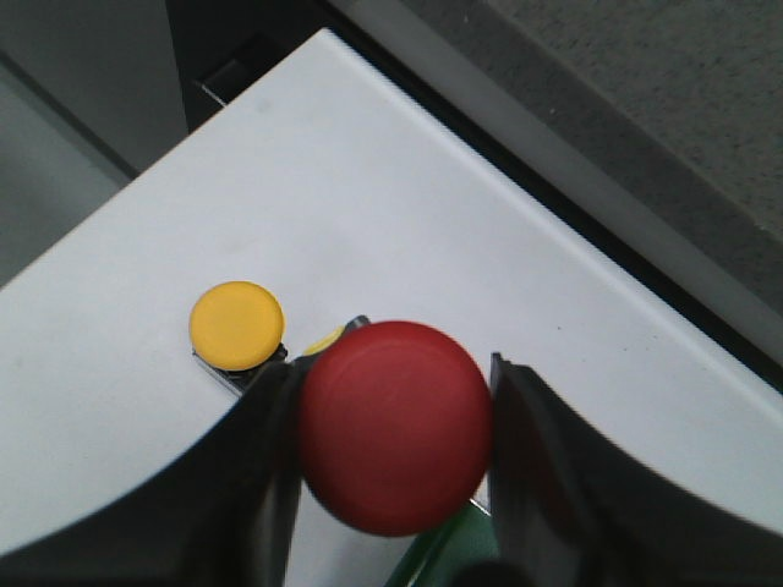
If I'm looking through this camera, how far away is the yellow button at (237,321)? About 250 millimetres
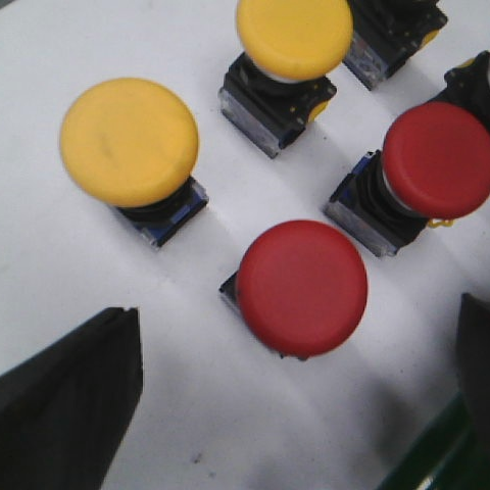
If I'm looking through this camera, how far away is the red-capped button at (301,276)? About 140 millimetres
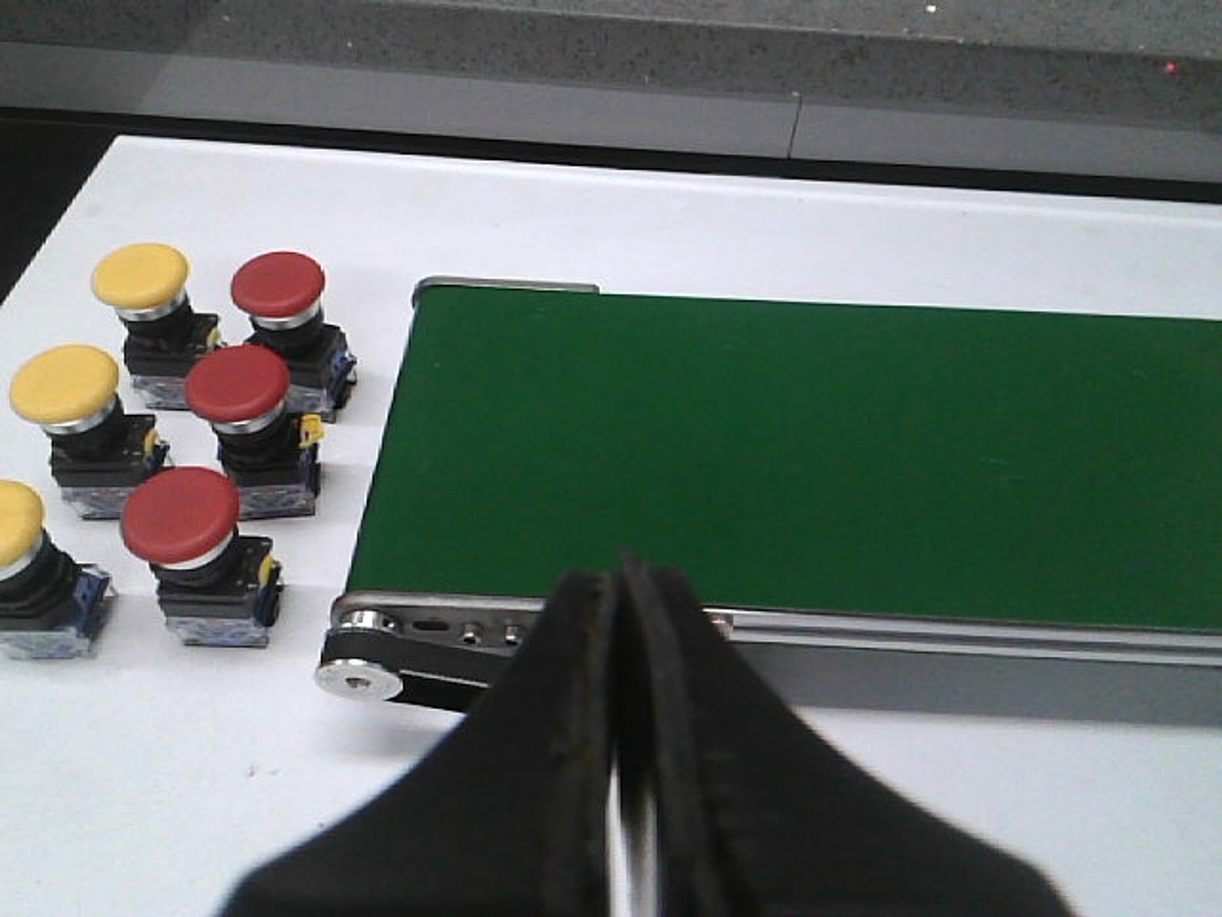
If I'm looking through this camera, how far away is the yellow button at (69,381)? About 352 millimetres
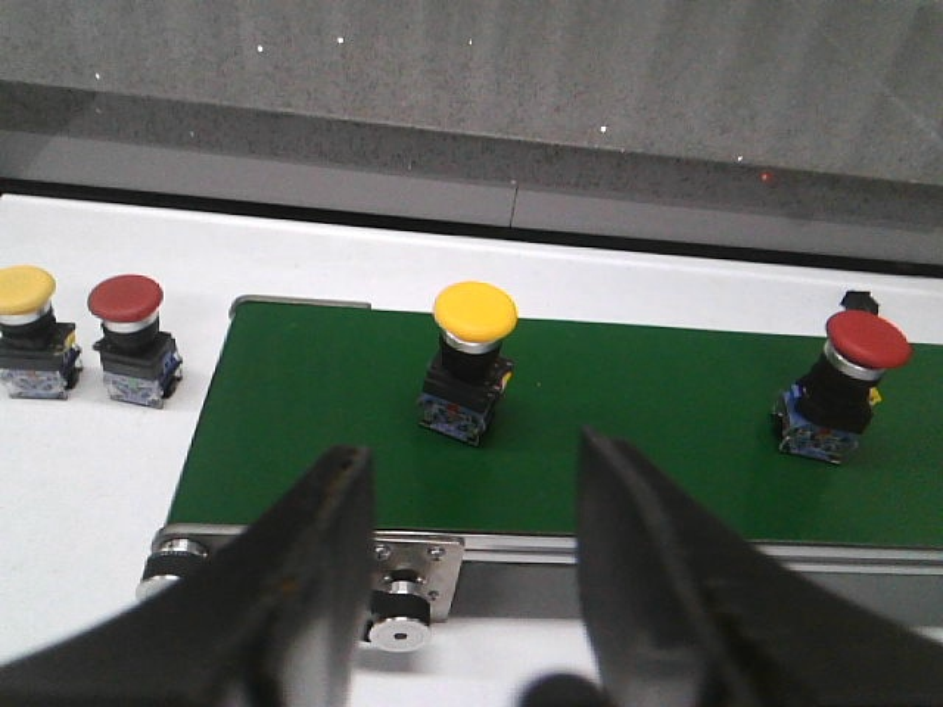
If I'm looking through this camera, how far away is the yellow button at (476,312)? About 324 millimetres
